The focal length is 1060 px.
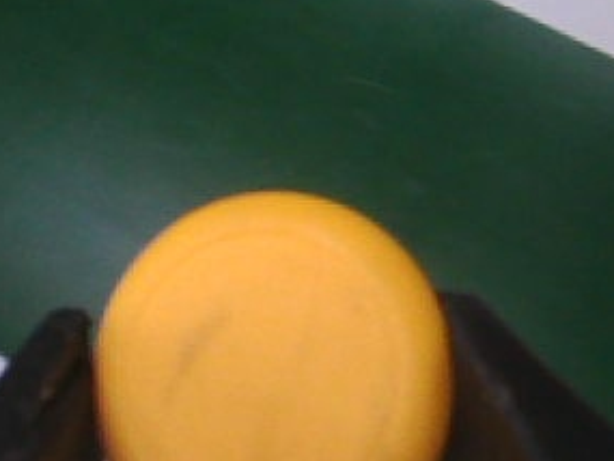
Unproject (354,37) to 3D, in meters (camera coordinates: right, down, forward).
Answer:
(0.013, -0.052, 0.286)

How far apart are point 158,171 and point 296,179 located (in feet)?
0.12

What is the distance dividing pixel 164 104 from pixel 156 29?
0.02 meters

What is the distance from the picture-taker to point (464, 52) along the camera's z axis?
28.2 cm

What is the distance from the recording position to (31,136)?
0.29 m

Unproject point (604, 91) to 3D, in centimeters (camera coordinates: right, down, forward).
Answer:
(7.6, -3.6, 27.5)

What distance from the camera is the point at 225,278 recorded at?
10.5 cm

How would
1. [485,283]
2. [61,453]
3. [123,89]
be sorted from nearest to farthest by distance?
[61,453] < [485,283] < [123,89]

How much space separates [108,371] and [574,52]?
204 mm

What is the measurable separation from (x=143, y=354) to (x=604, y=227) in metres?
0.18

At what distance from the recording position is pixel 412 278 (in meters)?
0.11

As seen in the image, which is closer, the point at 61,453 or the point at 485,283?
the point at 61,453

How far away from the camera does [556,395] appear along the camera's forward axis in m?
0.09

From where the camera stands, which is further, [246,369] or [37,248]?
[37,248]

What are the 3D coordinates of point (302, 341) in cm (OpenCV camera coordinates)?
(0.0, 1.0, 10.3)

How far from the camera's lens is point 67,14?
11.68 inches

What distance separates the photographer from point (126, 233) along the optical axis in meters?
0.28

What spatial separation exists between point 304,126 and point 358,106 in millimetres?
15

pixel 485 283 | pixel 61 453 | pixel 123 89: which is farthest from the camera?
pixel 123 89

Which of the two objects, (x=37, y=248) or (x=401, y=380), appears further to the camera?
(x=37, y=248)

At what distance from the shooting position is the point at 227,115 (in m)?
0.28

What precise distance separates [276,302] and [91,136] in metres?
0.19

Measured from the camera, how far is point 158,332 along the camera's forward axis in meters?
0.10
